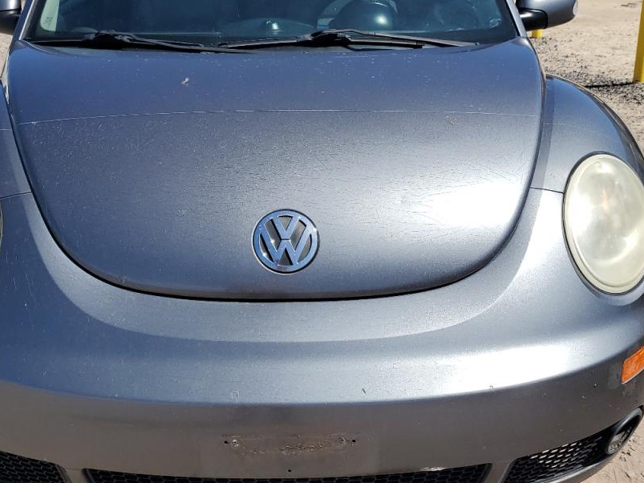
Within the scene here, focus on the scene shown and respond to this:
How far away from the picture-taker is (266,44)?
221 cm

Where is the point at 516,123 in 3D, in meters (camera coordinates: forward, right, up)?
(1.85, 0.44, 0.27)

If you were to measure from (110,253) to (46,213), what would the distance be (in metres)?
0.19

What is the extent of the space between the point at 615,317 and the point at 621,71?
615 centimetres

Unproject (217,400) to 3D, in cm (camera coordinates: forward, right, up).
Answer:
(139, -18, -28)

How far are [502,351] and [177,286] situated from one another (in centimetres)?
61

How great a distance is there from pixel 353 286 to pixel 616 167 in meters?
0.70

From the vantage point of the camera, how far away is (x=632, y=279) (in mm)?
1658

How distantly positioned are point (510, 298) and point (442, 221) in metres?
0.20

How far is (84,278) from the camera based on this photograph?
4.98 feet

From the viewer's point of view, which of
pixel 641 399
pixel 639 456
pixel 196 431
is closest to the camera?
pixel 196 431

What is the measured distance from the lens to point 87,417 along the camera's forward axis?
1413mm

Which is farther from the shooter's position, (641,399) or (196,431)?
(641,399)

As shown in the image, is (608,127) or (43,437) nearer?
(43,437)

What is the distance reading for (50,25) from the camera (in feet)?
7.72

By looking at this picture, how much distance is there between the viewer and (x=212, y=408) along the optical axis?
1391mm

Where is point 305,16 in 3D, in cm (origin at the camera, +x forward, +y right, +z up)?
(241, -5, 69)

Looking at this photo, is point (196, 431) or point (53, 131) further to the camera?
point (53, 131)

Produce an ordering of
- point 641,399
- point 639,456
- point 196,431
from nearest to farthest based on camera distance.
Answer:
point 196,431 < point 641,399 < point 639,456

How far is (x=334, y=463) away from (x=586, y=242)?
68cm

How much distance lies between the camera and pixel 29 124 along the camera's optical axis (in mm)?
1804

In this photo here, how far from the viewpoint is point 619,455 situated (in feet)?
7.37

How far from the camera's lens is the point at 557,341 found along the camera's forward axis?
1.52m
